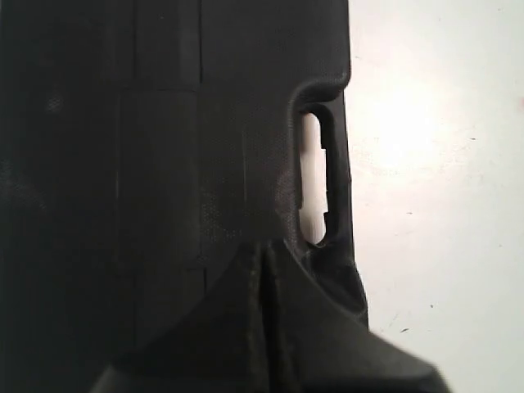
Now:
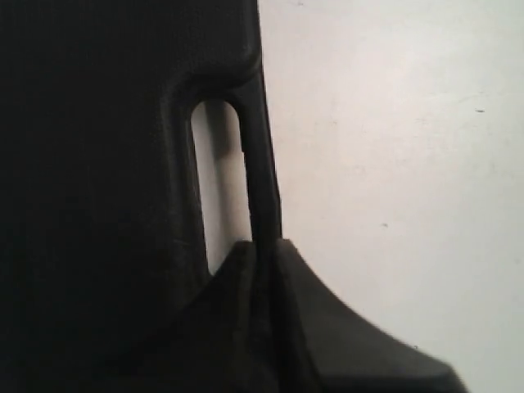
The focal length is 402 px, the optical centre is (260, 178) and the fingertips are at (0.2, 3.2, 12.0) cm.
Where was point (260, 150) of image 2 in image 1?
[341, 146]
